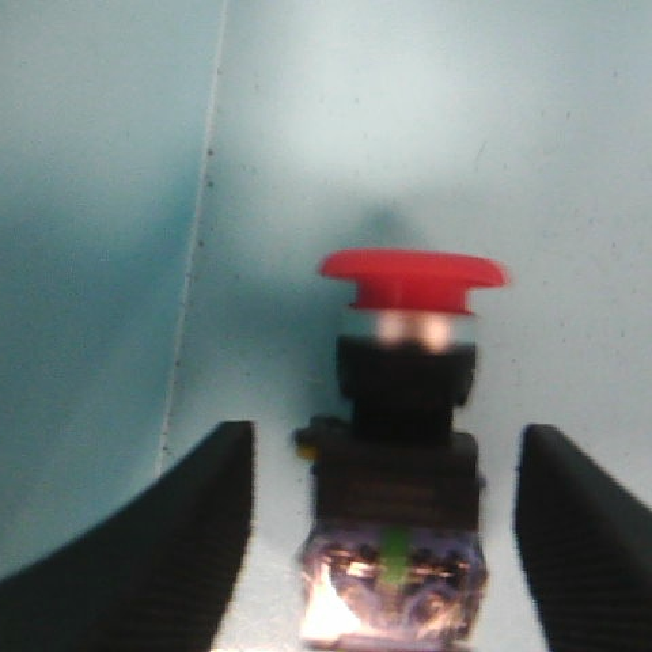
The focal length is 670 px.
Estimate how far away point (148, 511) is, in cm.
8.3
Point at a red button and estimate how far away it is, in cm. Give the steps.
Position in the image: (405, 279)
Endpoints: (411, 309), (414, 249)
Size in the image = √((414 - 411)² + (309 - 249)²) = 60 px
Physical size ≈ 1.2 cm
Depth = focal length · physical size / size in the image = 670 · 1.2 / 60 = 13.4 cm
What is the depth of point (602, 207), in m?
0.18
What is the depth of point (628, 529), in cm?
8.2
